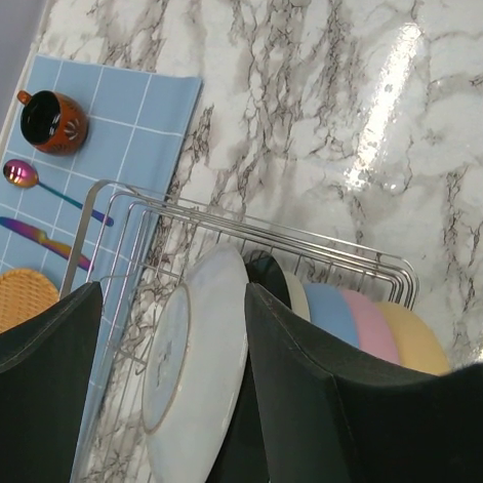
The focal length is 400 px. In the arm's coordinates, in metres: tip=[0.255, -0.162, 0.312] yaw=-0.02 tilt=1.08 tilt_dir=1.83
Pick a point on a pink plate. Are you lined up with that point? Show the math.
Pink plate: pixel (376, 339)
Going straight down, the gripper lands at: (315, 295)
Offset right in the image ≈ 0.063 m
Offset up in the image ≈ -0.028 m
Image right, in the arm's axes = (cos(yaw), sin(yaw)) = (cos(-0.02), sin(-0.02)) = (1.000, -0.020)
Image up, in the arm's axes = (-sin(yaw), cos(yaw)) = (0.020, 1.000)
Move = offset right * image right + offset up * image up = 0.063 * (1.000, -0.020) + (-0.028) * (0.020, 1.000) = (0.062, -0.029) m
Target = tip + move = (0.255, -0.162) + (0.062, -0.029) = (0.317, -0.191) m
Length of the move = sqrt(0.062^2 + (-0.029)^2) = 0.068 m
Lined up (within 0.02 m)? 0.068 >= 0.02, so no
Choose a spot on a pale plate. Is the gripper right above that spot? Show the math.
Pale plate: pixel (197, 360)
Going straight down, the gripper lands at: (315, 295)
Offset right in the image ≈ -0.053 m
Offset up in the image ≈ -0.045 m
Image right, in the arm's axes = (cos(yaw), sin(yaw)) = (cos(-0.02), sin(-0.02)) = (1.000, -0.020)
Image up, in the arm's axes = (-sin(yaw), cos(yaw)) = (0.020, 1.000)
Move = offset right * image right + offset up * image up = -0.053 * (1.000, -0.020) + (-0.045) * (0.020, 1.000) = (-0.054, -0.044) m
Target = tip + move = (0.255, -0.162) + (-0.054, -0.044) = (0.201, -0.206) m
Length of the move = sqrt((-0.054)^2 + (-0.044)^2) = 0.070 m
Lined up (within 0.02 m)? 0.070 >= 0.02, so no
